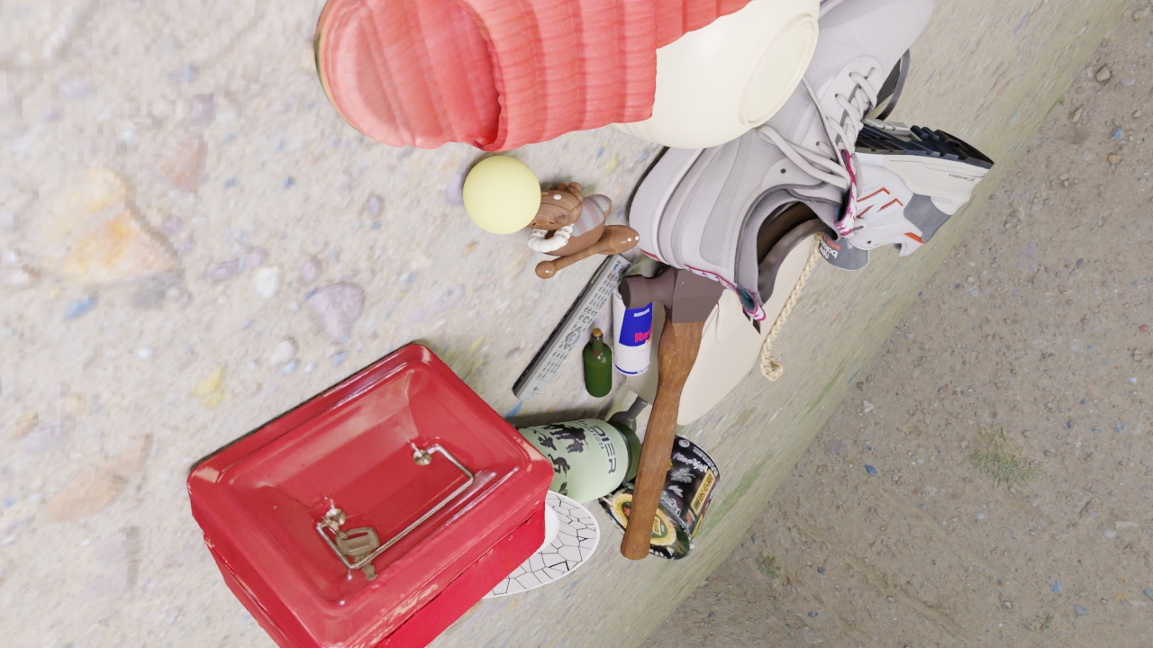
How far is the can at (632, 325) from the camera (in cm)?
69.3
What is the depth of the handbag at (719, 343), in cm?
79.4
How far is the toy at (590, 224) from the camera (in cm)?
50.6
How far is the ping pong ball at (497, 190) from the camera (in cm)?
42.6
